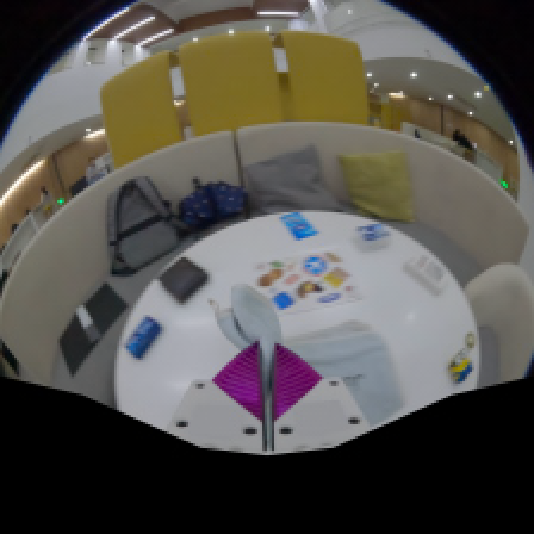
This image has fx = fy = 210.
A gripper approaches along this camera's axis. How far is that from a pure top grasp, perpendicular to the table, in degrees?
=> 46
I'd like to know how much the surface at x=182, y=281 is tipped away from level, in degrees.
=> 3
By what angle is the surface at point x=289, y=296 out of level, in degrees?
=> 2
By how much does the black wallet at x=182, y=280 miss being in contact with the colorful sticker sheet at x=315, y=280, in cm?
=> 10.4
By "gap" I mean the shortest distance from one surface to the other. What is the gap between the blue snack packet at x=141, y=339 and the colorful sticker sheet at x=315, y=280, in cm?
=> 22.2
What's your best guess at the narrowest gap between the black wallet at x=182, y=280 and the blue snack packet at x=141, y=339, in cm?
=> 7.1
